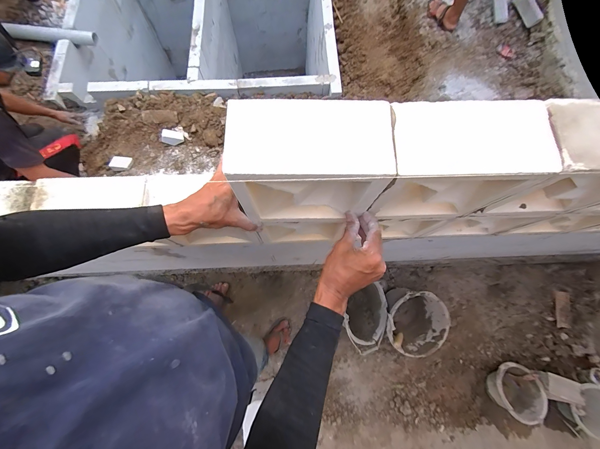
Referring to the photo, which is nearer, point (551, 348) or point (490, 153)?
point (490, 153)

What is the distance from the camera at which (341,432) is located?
4.352ft

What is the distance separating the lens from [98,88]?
1.597m

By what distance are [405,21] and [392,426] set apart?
2267mm

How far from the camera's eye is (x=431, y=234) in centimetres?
66.3

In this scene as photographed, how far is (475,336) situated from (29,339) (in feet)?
5.489

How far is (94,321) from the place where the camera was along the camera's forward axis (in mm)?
261

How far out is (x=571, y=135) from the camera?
32.3 centimetres

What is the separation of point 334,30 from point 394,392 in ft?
7.025

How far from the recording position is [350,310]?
124.4 centimetres

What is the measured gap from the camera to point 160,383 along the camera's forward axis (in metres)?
0.255

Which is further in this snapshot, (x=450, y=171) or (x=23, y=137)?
(x=23, y=137)

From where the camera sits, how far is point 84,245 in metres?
0.372

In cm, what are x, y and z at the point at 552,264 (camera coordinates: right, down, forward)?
(122.3, 19.6, 129.2)

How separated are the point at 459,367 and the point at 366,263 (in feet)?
4.553

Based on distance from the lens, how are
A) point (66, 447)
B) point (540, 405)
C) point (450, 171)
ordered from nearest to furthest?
point (66, 447)
point (450, 171)
point (540, 405)

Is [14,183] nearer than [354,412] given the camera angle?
Yes

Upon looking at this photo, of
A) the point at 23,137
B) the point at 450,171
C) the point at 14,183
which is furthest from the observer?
the point at 23,137

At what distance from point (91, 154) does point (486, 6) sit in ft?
7.997

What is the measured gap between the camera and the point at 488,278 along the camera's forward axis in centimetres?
132.9

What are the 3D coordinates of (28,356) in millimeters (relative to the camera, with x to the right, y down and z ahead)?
(-190, 92, 187)

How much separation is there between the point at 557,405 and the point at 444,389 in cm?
50.3

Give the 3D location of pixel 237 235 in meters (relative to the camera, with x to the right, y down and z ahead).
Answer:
(-0.154, 0.028, 0.655)
